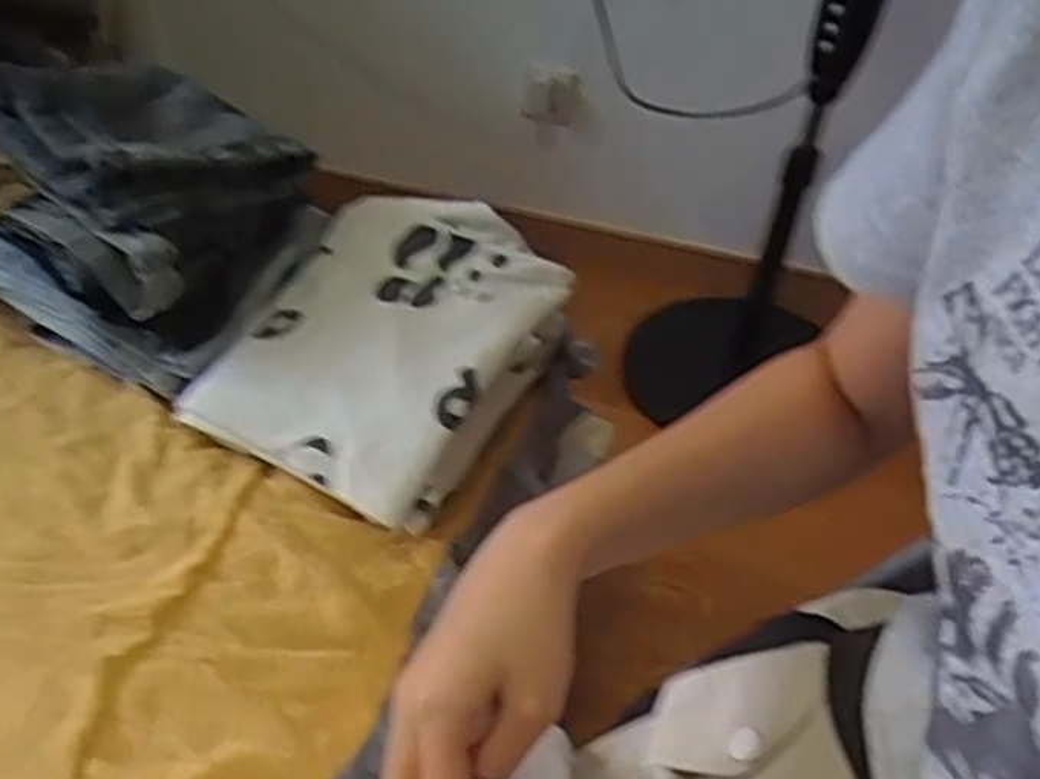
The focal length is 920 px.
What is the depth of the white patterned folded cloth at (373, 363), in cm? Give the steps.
Edge pixels: (496, 211), (291, 476)
Real span ≈ 25.6 cm
Span in the image = √((496 - 291)² + (476 - 211)²) = 335 px
Depth = focal length × real span / span in the image = 920 × 25.6 / 335 = 70.3 cm
